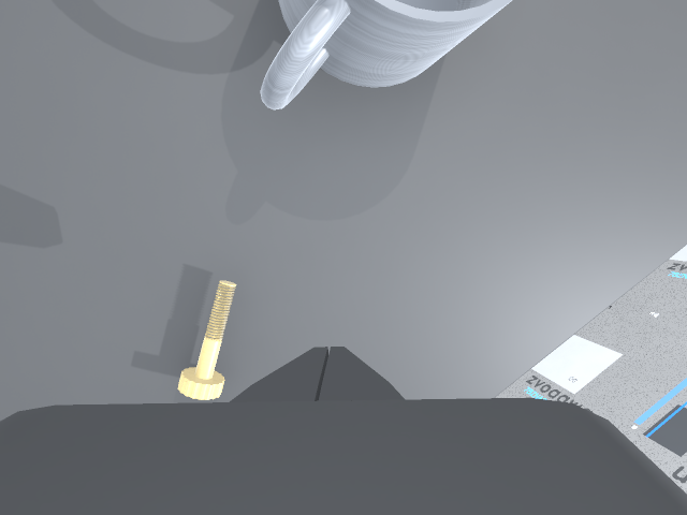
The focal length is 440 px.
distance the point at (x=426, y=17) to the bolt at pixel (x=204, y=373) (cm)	16.3
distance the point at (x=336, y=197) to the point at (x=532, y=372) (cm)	54.9
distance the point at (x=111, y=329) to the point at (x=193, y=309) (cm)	3.7
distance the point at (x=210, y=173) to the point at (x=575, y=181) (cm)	18.7
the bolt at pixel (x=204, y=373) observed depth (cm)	19.5
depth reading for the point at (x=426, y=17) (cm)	13.3
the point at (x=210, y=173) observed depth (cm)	19.9
